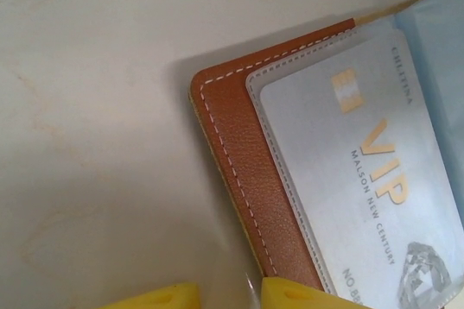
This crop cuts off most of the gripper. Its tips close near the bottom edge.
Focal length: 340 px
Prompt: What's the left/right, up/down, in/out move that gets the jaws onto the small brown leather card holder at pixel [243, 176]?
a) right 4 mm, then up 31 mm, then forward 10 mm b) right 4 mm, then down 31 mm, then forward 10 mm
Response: a) right 4 mm, then up 31 mm, then forward 10 mm

